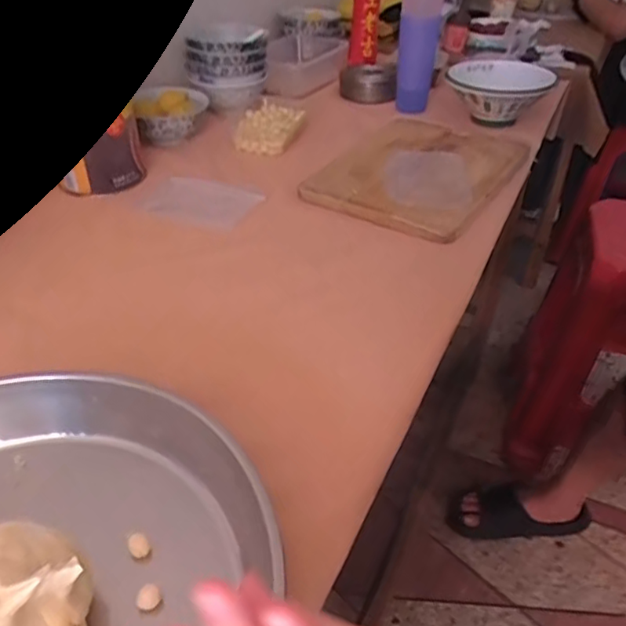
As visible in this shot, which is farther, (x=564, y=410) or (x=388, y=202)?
(x=564, y=410)

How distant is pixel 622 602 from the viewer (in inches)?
41.64

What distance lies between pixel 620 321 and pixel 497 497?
412mm

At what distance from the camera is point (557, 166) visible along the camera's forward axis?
143.5cm

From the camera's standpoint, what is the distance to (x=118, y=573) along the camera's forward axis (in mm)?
407

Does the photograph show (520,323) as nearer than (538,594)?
No

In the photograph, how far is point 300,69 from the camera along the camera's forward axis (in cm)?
115.0

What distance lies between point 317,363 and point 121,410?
188 mm

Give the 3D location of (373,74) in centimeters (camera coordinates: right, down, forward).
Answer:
(11.4, -45.3, 111.2)

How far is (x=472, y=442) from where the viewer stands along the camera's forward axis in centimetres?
134.4

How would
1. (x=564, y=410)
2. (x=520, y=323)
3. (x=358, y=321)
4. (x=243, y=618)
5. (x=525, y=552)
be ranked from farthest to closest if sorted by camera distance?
(x=520, y=323), (x=564, y=410), (x=525, y=552), (x=358, y=321), (x=243, y=618)

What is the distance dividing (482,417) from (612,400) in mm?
334

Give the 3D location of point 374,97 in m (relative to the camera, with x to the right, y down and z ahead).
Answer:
(0.116, -0.405, 1.103)

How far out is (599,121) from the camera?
118.7 centimetres

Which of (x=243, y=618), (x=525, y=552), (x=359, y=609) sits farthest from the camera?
(x=525, y=552)

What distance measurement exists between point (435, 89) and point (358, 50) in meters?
0.193

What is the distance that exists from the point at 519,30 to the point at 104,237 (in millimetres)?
834

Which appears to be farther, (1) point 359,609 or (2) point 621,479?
(2) point 621,479

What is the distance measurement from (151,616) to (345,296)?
0.356 metres

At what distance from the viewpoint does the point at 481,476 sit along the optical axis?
129.3 cm

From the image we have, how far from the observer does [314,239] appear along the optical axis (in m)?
0.697

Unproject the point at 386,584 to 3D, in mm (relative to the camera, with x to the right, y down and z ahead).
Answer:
(132, 488, 1056)

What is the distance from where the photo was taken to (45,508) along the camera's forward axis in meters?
0.437
